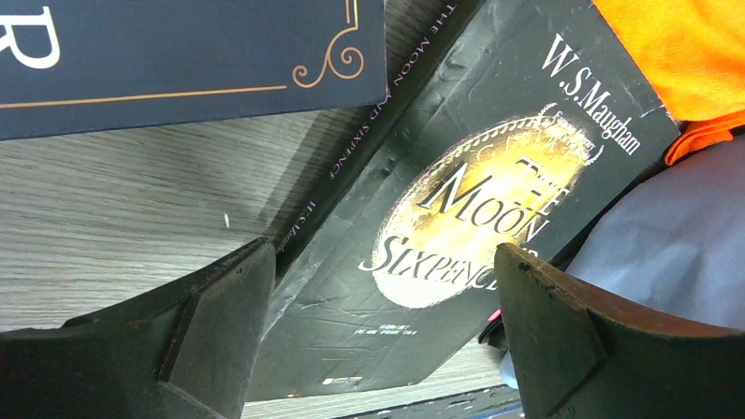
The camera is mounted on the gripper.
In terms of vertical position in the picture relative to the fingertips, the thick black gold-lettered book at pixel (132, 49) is further up.
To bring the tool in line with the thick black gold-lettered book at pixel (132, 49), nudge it left.
